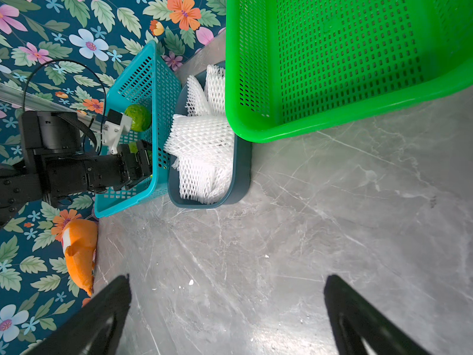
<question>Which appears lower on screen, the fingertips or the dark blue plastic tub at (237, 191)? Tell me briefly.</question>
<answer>In the image, the fingertips appear lower than the dark blue plastic tub at (237, 191).</answer>
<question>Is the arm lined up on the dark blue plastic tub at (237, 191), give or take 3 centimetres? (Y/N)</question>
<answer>N</answer>
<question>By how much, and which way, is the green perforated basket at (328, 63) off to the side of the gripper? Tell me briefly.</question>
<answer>Maybe 15.6 centimetres to the right.</answer>
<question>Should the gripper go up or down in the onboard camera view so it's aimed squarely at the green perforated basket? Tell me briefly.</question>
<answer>Up, as the camera sees it.</answer>
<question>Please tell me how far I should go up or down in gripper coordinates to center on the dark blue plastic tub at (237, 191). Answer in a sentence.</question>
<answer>Move 8.2 centimetres down.</answer>
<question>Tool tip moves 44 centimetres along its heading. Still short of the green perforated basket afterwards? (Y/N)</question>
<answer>N</answer>
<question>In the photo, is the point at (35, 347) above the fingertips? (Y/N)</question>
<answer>N.</answer>
